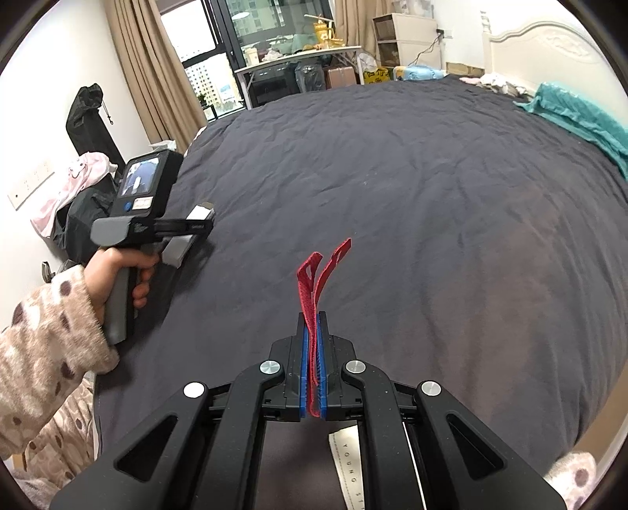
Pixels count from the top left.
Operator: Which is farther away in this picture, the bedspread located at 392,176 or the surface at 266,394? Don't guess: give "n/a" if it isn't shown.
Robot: the bedspread located at 392,176
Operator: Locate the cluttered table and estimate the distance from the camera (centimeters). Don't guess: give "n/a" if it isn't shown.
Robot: 294,59, 134.7 cm
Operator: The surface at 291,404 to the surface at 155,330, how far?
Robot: 24.2 cm
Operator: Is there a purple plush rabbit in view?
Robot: no
